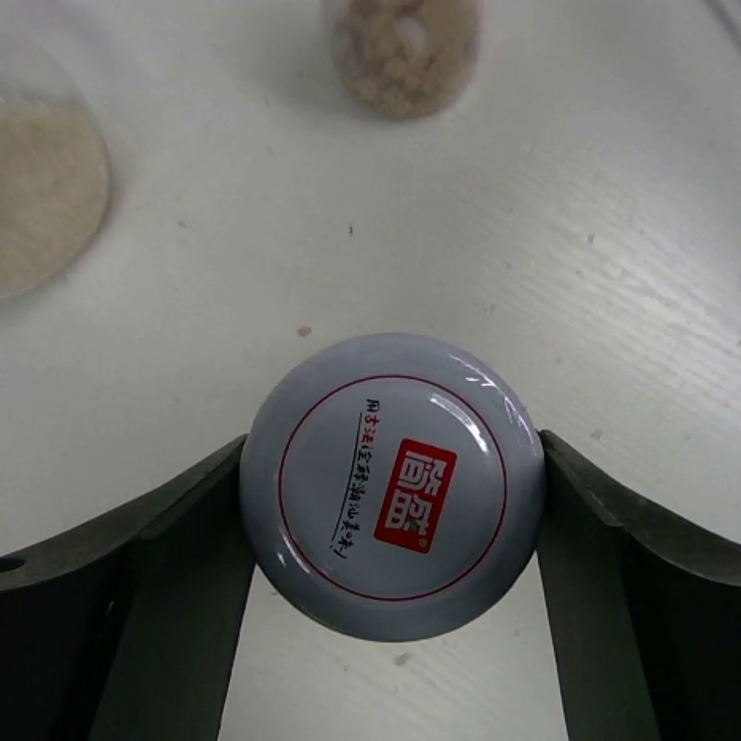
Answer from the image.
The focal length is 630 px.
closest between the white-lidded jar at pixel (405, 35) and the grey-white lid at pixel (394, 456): The grey-white lid.
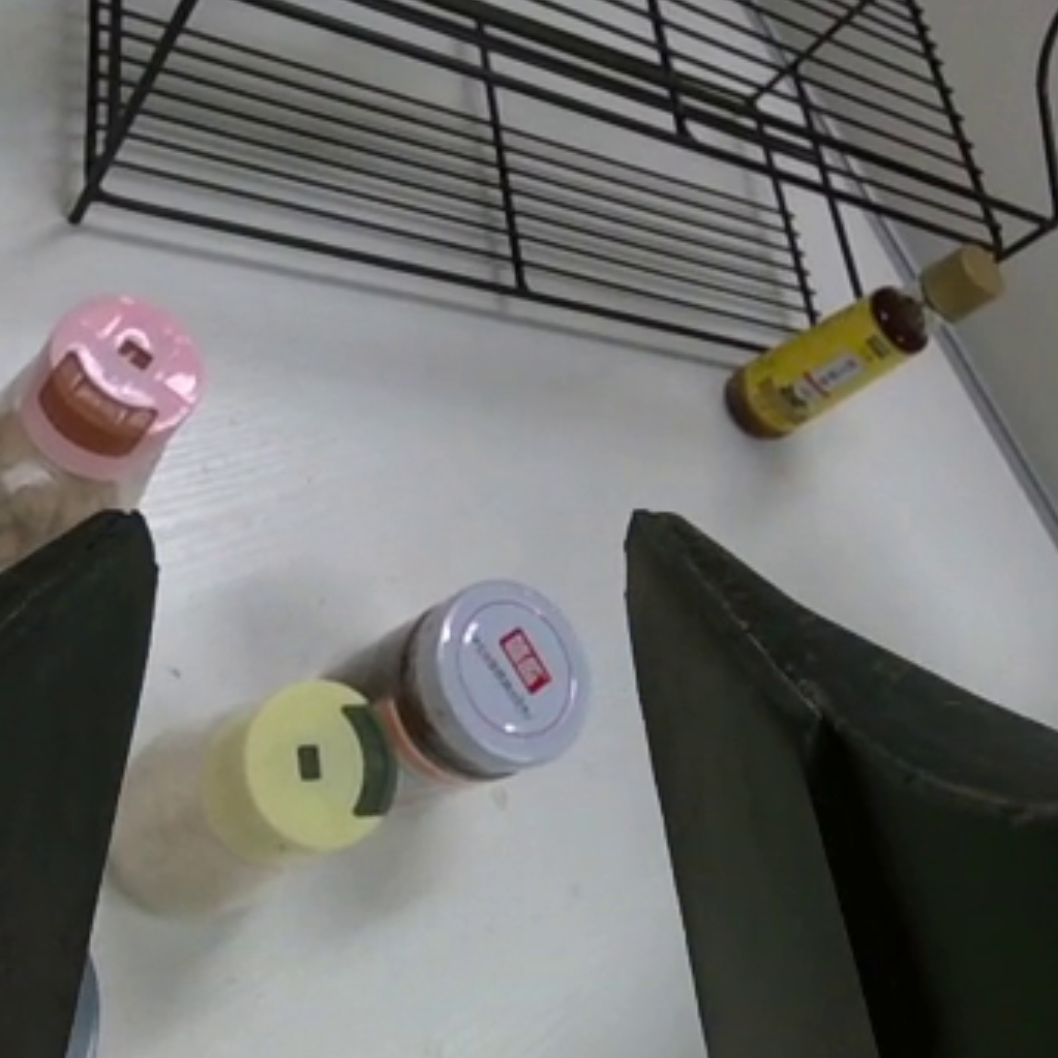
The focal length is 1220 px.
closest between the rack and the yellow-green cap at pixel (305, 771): The yellow-green cap.
